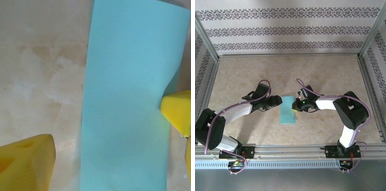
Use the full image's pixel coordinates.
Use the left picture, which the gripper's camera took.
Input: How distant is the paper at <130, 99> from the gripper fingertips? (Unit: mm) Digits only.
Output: 84
